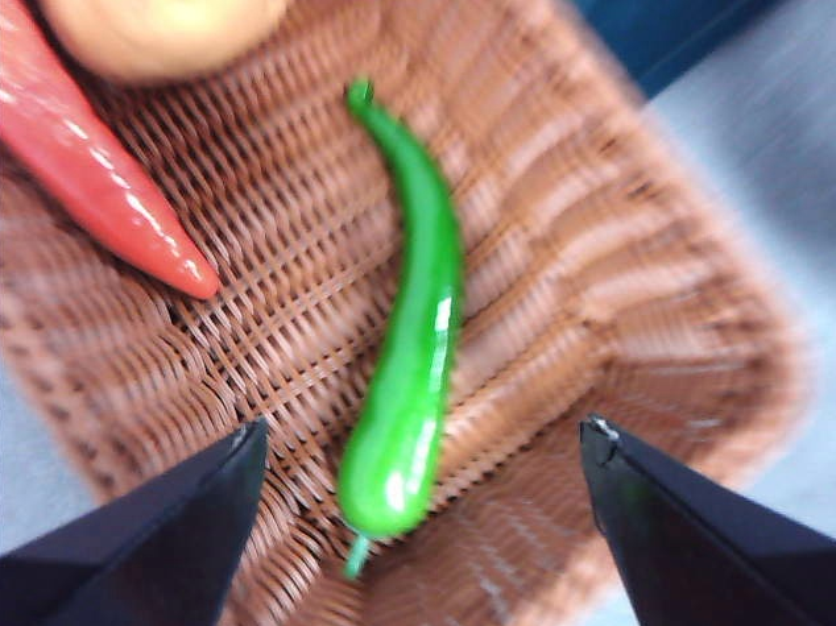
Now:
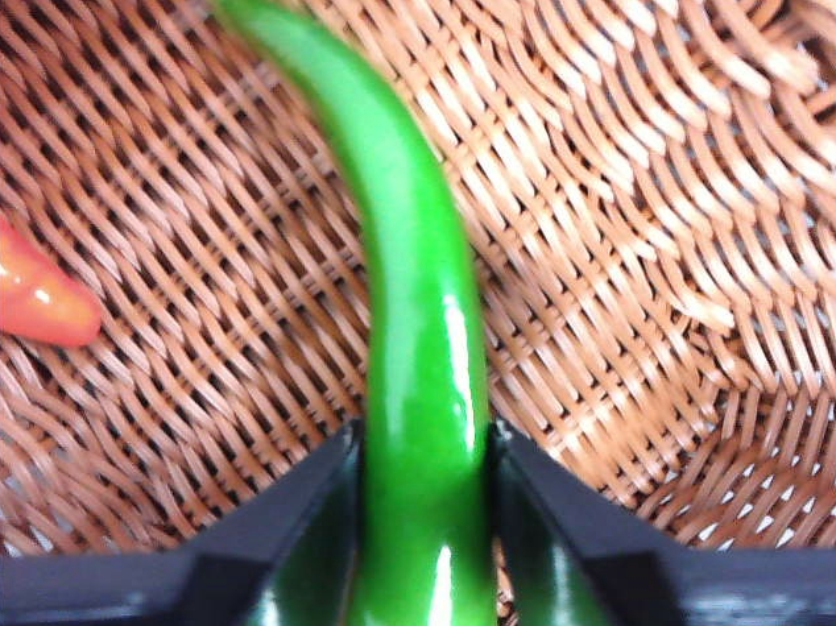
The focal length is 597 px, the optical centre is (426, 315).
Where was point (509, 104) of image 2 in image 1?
[480, 176]
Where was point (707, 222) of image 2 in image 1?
[594, 252]
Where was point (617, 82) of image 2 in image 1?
[543, 167]
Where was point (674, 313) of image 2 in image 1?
[577, 311]
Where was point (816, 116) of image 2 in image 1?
[648, 191]
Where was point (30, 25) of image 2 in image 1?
[194, 105]
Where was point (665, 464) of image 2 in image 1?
[569, 409]
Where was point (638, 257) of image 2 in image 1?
[556, 274]
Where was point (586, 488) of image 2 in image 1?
on the gripper
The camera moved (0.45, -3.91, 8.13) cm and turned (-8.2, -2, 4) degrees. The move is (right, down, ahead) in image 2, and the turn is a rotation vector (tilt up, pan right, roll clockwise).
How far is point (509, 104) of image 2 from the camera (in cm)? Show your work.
Same point in image 1: (480, 176)
Lens distortion: small
With the camera's turn undone = (480, 176) rotated by (8.2, 2, -4) degrees = (491, 77)
Shift in y = 77 - 104 = -27 px
Pixels from centre = 77 - 315 = -238 px
Depth = (focal length × move down - pixels from centre × move ahead) / shift = (597 × (-3.91) - (-238) × 8.13) / (-27) = (-2334.27 - (-1934.94)) / (-27) = -399.33 / (-27) = 14.8 cm
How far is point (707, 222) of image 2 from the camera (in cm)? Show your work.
Same point in image 1: (594, 252)
Lens distortion: small
With the camera's turn undone = (594, 252) rotated by (8.2, 2, -4) degrees = (614, 150)
Shift in x = 614 - 707 = -93 px
Pixels from centre = 614 - 426 = 188 px
Depth = (focal length × move right - pixels from centre × move ahead) / shift = (597 × 0.45 - 188 × 8.13) / (-93) = (268.65 - 1528.44) / (-93) = -1259.79 / (-93) = 13.5 cm
